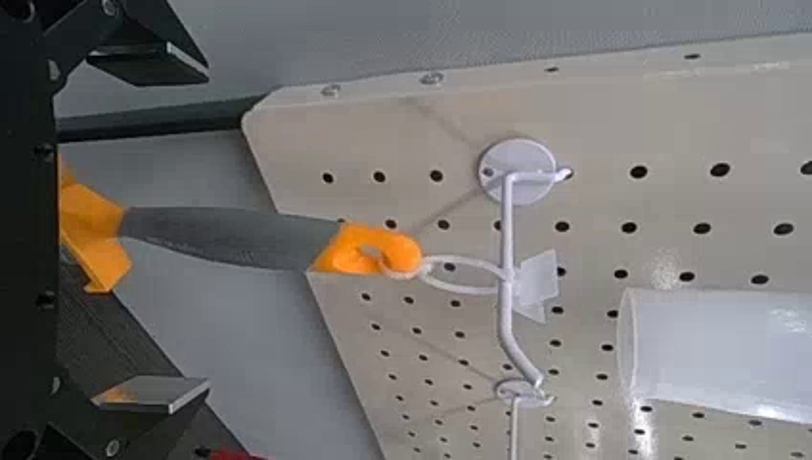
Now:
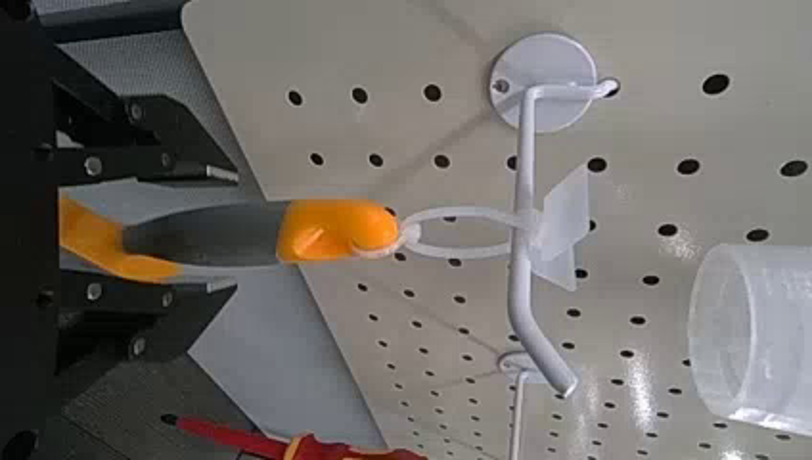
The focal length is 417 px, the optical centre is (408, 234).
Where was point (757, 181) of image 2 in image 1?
[679, 237]
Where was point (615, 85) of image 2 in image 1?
[569, 171]
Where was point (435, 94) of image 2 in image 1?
[438, 177]
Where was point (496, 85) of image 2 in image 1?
[484, 171]
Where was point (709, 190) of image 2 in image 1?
[646, 244]
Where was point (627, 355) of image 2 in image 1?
[602, 378]
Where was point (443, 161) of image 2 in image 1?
[444, 225]
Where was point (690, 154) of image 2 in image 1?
[628, 218]
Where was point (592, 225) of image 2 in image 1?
[561, 271]
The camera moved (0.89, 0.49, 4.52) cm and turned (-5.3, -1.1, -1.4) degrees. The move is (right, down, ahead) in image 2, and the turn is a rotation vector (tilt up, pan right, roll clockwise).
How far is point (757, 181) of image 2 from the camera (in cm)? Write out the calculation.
Same point in image 1: (679, 237)
Lens distortion: small
With the camera's turn undone = (679, 237) rotated by (5.3, 1.1, 1.4) degrees = (692, 205)
Parallax in x = 692 − 757 = -65 px
Pixels from centre = 692 − 408 = 284 px
Depth = (focal length × move right − pixels from centre × move ahead) ÷ parallax = (417 × 0.89 − 284 × 4.52) ÷ (-65) = (371.13 − 1283.68) ÷ (-65) = -912.55 ÷ (-65) = 14.0 cm
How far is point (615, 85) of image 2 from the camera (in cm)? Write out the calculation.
Same point in image 1: (569, 171)
Lens distortion: small
With the camera's turn undone = (569, 171) rotated by (5.3, 1.1, 1.4) degrees = (583, 134)
Parallax in y = 134 − 85 = 49 px
Pixels from centre = 134 − 234 = -100 px
Depth = (focal length × move down − pixels from centre × move ahead) ÷ parallax = (417 × 0.49 − (-100) × 4.52) ÷ 49 = (204.33 − (-452)) ÷ 49 = 656.33 ÷ 49 = 13.4 cm
